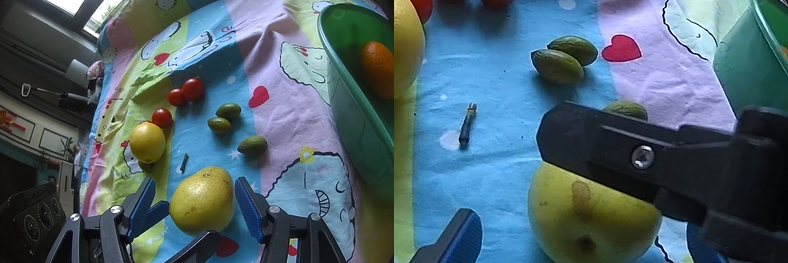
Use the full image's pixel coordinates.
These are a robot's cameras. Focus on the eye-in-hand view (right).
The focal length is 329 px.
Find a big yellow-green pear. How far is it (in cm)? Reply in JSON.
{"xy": [589, 223], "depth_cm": 10.5}
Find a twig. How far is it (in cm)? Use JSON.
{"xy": [467, 125], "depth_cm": 15.2}
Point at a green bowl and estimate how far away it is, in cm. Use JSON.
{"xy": [749, 68], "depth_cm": 20.0}
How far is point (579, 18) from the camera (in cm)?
22.6
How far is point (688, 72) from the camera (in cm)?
21.2
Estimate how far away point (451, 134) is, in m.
0.148
